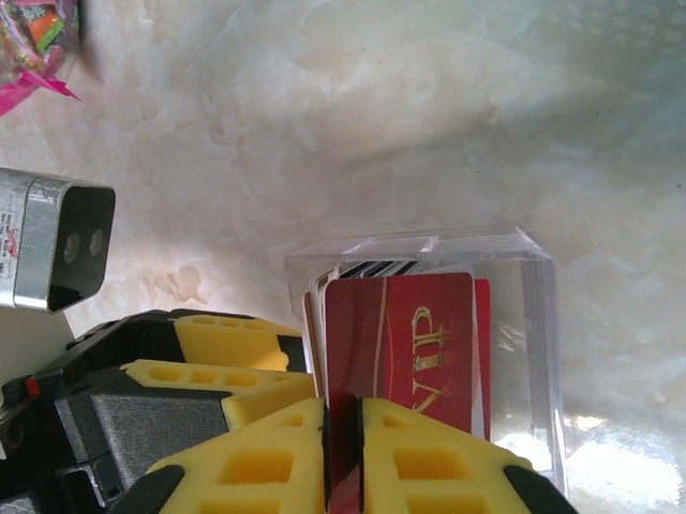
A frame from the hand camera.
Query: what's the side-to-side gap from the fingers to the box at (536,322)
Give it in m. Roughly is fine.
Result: Right: 0.07 m
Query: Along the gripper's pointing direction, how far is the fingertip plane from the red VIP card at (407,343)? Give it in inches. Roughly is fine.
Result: 1 in
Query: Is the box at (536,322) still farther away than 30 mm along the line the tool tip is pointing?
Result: Yep
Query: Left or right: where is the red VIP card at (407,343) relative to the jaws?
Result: Right
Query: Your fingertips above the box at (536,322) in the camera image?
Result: Nope
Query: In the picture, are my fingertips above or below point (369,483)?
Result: Above
